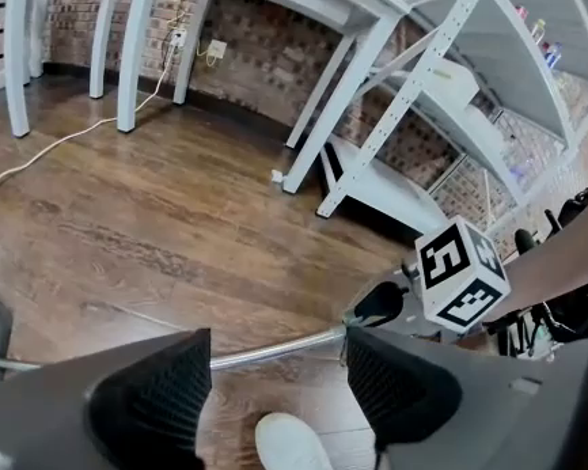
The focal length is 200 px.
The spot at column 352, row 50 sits 83.2 cm from the camera.
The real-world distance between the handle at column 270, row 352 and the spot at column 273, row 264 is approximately 23.9 cm.
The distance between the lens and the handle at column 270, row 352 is 39.3 cm.
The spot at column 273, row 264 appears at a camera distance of 56.5 cm.
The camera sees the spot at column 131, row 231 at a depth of 41.9 cm.
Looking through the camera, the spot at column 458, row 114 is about 53.6 cm away.
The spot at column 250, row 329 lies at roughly 41.6 cm from the camera.
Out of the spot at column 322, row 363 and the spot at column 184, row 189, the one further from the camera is the spot at column 184, row 189.
